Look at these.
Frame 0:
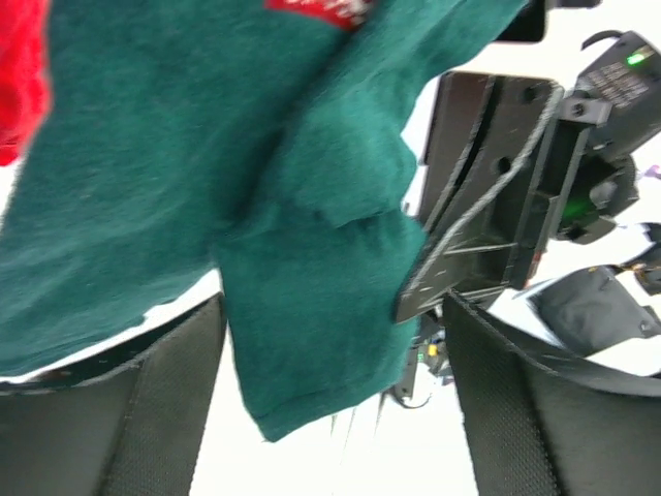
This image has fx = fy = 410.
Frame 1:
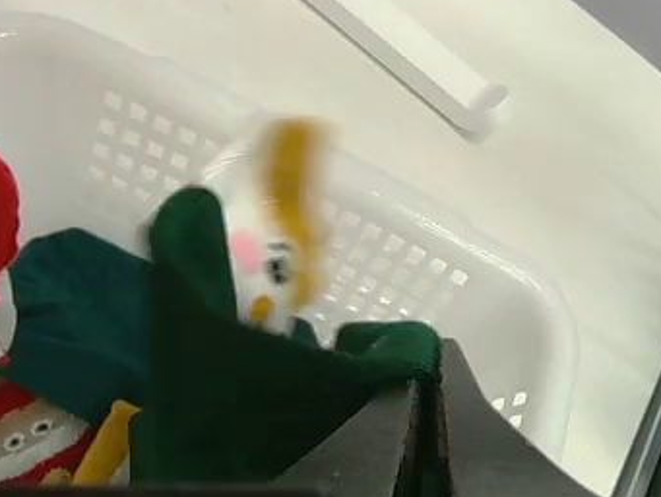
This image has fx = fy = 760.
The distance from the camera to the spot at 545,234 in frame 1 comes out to 459 millimetres.
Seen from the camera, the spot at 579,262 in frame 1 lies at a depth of 456 millimetres.
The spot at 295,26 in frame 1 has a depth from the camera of 475 millimetres.
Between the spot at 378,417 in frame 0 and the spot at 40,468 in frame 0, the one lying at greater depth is the spot at 378,417 in frame 0.
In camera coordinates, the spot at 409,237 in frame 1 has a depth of 313 millimetres.
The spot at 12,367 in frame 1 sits 309 millimetres from the camera.
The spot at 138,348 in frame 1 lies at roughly 339 millimetres from the camera.
